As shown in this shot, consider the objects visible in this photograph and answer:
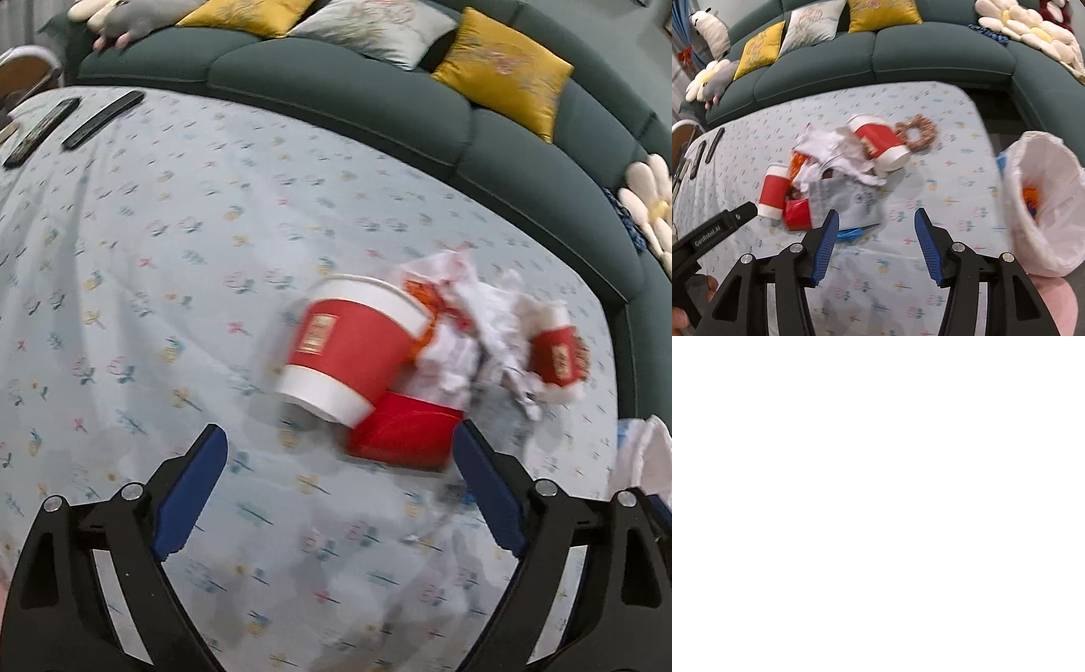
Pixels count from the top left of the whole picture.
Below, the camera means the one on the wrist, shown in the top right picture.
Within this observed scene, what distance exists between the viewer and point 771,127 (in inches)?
15.68

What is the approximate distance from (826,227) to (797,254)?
0.03 m

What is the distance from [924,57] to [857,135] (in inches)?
24.07

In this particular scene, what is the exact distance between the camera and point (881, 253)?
21.3 cm

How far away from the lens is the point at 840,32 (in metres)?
0.84

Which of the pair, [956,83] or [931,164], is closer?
[931,164]

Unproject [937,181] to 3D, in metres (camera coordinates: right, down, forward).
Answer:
(0.089, 0.020, 0.253)

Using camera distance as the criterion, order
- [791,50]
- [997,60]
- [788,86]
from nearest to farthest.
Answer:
[997,60] → [788,86] → [791,50]

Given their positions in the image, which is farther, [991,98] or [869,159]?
[991,98]

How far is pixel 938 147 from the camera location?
28.2 centimetres

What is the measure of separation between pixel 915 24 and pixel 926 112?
809 mm

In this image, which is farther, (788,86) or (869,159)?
(788,86)

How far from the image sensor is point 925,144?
0.28 metres

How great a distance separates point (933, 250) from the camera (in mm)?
82

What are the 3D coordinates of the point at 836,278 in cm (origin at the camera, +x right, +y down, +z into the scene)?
(-5.6, 14.8, 20.2)

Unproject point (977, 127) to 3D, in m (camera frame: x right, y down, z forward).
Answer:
(0.188, -0.078, 0.291)

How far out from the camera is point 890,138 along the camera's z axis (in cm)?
24.5

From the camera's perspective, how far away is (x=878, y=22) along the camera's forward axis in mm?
764

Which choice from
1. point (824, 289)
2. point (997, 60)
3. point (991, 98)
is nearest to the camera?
point (824, 289)

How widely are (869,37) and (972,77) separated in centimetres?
55.7

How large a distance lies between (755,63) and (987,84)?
1.43 meters

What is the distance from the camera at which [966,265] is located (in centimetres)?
6.4

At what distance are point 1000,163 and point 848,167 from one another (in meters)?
0.25
